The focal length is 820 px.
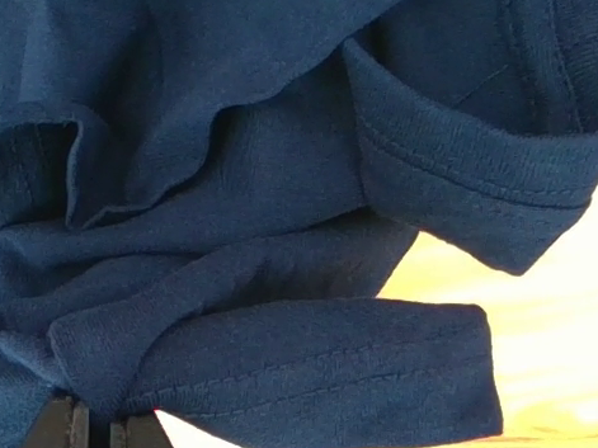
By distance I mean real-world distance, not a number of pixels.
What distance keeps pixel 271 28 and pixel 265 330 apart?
0.084m

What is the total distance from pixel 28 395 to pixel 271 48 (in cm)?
10.2

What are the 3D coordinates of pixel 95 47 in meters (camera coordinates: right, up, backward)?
(-0.051, 0.045, -0.206)

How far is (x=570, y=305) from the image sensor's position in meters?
0.247

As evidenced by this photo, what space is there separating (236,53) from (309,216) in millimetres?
42

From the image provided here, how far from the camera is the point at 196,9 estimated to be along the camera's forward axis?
0.207 m

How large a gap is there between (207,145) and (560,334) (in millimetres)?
119

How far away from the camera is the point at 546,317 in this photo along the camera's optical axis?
249mm

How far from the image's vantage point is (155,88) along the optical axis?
20.9 cm

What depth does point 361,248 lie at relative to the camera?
199 mm

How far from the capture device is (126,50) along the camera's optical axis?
0.210 m

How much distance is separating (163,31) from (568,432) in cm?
16.7

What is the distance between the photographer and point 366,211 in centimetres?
20.8

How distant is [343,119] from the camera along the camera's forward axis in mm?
206

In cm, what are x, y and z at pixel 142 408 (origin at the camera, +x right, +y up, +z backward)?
(-2.4, -2.9, -12.6)

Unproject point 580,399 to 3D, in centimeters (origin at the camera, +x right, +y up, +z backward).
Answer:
(8.0, -5.2, -25.8)

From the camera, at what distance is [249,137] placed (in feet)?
0.656

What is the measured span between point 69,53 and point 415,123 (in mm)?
86
